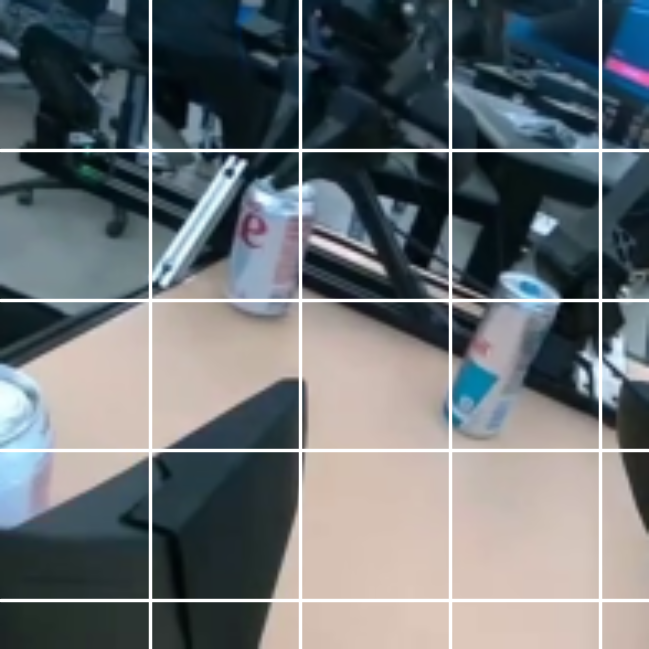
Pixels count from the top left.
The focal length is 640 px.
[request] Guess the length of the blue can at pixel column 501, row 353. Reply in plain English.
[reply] 148mm or so.
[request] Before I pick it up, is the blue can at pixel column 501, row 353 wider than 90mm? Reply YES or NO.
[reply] NO.
